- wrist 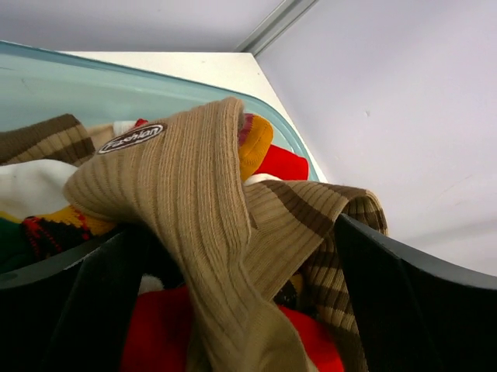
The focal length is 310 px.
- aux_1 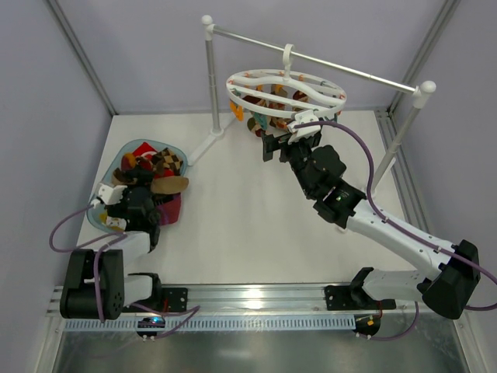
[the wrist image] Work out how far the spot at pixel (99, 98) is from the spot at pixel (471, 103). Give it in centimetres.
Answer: 47.8 cm.
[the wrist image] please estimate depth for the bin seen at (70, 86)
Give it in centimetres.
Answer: 17.0 cm.
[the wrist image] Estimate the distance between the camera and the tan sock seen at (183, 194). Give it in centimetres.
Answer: 9.3 cm.
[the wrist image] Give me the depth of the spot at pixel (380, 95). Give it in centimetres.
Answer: 48.2 cm.
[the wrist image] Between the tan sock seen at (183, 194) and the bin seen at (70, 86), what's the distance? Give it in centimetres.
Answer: 12.6 cm.
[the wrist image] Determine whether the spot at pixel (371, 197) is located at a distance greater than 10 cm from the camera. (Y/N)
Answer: Y.
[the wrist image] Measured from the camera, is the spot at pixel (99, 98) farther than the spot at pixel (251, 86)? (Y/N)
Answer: N.
